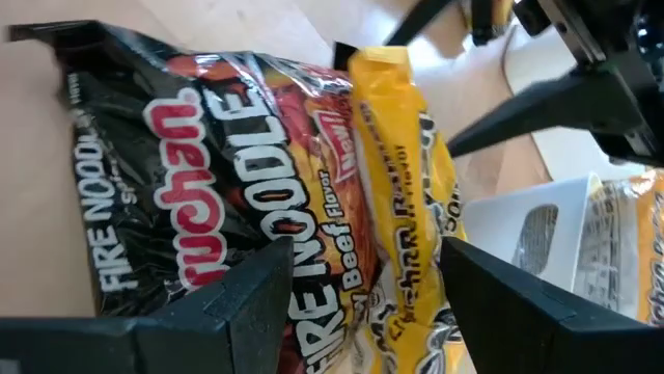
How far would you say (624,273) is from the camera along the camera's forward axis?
0.536 feet

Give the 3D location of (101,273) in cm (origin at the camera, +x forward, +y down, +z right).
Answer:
(9.4, 2.3, -6.6)

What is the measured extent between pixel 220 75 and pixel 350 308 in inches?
3.33

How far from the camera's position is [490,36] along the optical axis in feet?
0.964

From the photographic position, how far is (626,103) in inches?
5.40

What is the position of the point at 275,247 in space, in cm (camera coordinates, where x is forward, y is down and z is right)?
(9.4, 1.6, -1.7)

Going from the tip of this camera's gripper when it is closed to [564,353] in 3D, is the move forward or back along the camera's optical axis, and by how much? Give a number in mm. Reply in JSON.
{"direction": "back", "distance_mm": 54}

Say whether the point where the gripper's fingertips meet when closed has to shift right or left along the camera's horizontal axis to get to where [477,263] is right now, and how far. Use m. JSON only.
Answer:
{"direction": "right", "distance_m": 0.026}

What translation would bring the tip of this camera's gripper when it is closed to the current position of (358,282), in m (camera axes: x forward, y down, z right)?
(0.003, 0.012, -0.002)

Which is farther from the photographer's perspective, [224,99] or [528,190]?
[528,190]

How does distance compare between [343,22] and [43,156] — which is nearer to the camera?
[43,156]

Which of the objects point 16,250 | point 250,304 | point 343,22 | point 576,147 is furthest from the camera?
point 576,147

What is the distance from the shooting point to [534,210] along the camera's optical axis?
0.711 ft

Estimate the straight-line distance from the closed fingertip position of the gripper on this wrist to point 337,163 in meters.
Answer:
0.029

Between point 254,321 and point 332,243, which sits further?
point 332,243

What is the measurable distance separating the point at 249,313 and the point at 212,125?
0.184 ft

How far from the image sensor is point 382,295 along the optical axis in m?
0.112

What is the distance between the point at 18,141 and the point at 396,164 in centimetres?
10.7

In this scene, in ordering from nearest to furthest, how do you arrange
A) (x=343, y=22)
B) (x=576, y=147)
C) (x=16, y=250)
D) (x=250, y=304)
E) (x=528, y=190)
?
(x=250, y=304) → (x=16, y=250) → (x=343, y=22) → (x=528, y=190) → (x=576, y=147)

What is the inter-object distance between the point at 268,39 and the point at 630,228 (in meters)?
0.207

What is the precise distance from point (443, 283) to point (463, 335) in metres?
0.017

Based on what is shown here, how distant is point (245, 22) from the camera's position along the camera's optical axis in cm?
14.5

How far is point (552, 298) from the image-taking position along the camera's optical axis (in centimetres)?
6.5

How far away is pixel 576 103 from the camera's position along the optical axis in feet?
0.475

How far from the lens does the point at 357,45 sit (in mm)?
195

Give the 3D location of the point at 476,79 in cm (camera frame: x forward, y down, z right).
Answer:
(30.4, -10.1, 12.9)

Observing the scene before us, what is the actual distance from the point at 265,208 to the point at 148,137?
0.127 feet
